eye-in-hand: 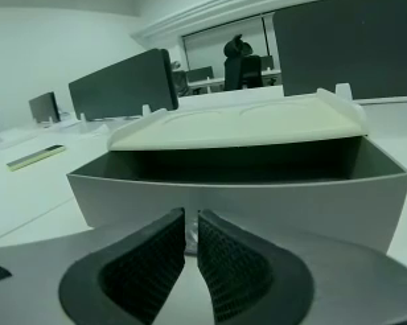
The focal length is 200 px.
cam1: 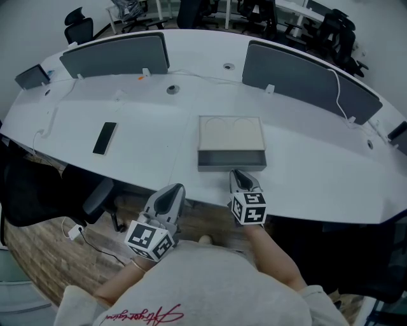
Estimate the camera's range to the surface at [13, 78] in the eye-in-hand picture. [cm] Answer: 183
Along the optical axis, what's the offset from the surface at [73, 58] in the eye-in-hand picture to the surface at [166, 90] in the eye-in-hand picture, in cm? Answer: -181
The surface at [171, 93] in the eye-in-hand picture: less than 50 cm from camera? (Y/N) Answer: N
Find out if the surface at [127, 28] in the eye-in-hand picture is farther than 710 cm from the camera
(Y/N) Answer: N
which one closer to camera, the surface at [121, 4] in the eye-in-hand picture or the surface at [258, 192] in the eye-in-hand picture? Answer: surface at [258, 192] in the eye-in-hand picture
